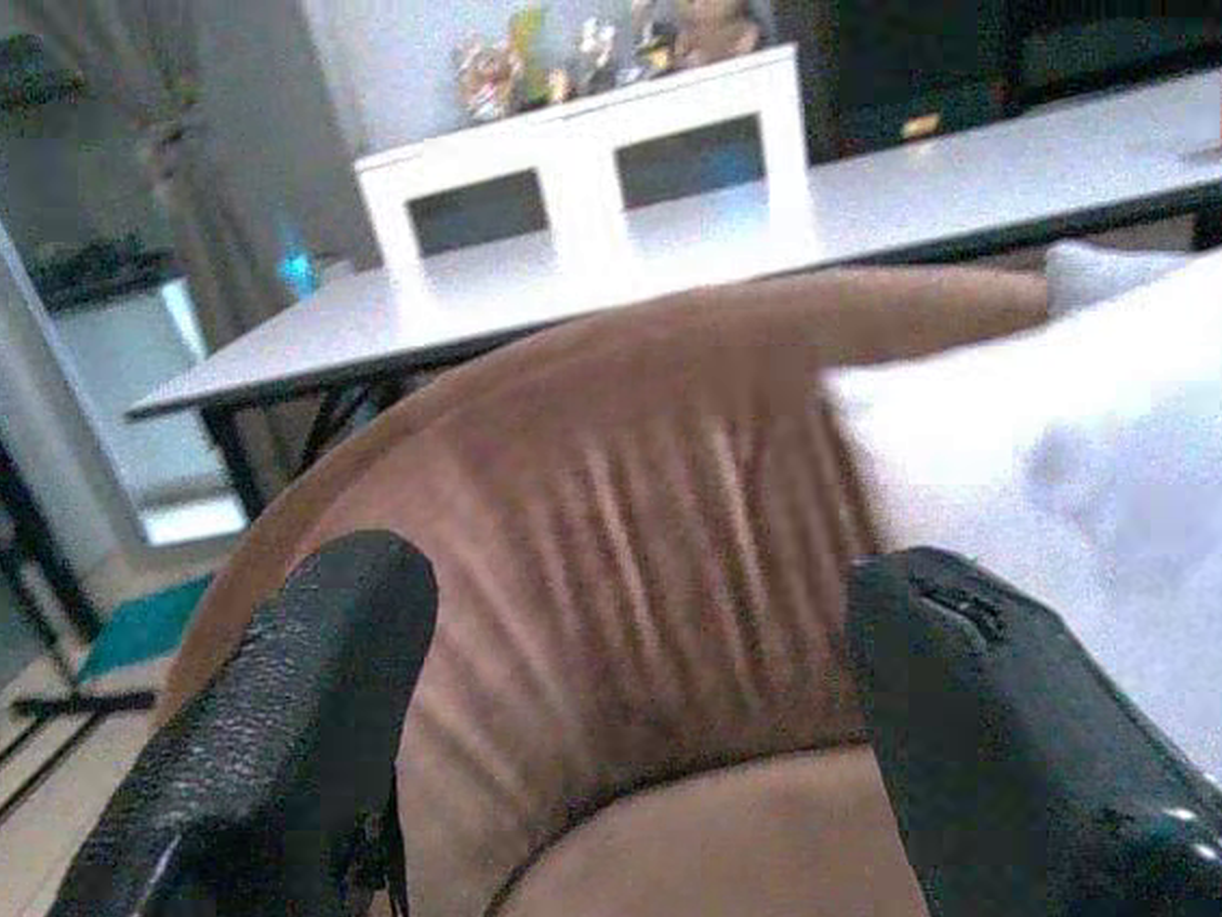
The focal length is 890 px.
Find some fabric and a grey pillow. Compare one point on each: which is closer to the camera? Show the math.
Fabric: pixel (628, 498), depth ≈ 69.9 cm
Grey pillow: pixel (1088, 275), depth ≈ 52.5 cm
Compare the depths: 52.5 < 69.9
Closer: grey pillow
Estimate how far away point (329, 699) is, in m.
0.070
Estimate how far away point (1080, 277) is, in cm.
53.3
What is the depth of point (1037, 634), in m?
0.073
